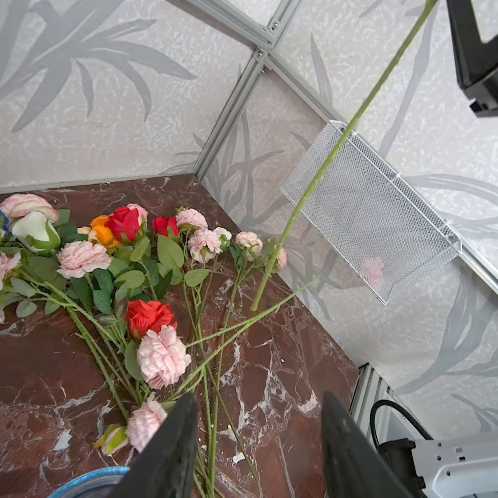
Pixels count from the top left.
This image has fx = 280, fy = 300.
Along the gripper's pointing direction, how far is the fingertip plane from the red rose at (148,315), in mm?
~274 mm
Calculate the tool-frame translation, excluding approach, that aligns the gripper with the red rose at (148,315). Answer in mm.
left 162 mm; down 185 mm
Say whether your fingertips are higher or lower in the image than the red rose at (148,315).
lower
